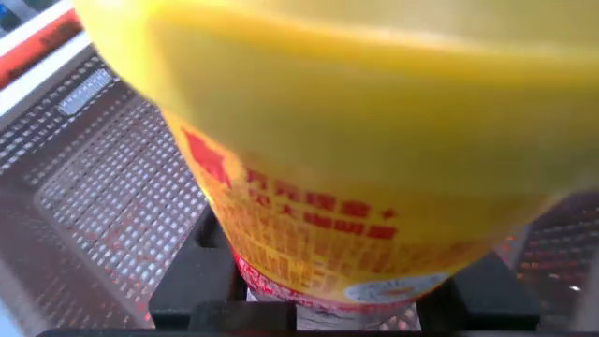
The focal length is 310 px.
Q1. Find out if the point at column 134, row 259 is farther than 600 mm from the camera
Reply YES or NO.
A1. NO

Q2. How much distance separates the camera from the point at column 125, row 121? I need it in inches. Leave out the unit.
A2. 15.0

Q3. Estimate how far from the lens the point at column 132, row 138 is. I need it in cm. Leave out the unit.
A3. 37.2

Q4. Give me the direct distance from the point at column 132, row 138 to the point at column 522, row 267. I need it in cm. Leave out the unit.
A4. 42.4

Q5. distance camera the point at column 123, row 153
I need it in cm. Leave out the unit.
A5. 36.7

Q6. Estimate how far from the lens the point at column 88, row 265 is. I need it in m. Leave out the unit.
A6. 0.312

